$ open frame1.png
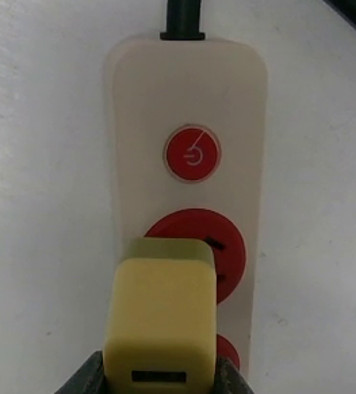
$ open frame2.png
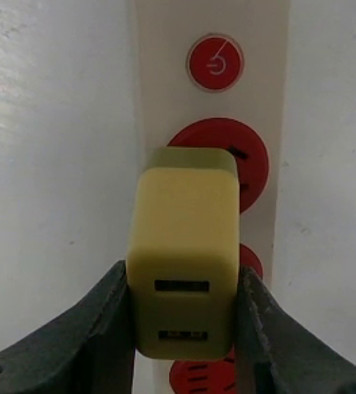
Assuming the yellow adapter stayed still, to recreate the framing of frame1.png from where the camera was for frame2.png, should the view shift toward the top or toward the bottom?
toward the top
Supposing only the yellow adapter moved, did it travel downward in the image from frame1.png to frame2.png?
no
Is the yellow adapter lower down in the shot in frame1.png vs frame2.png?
yes
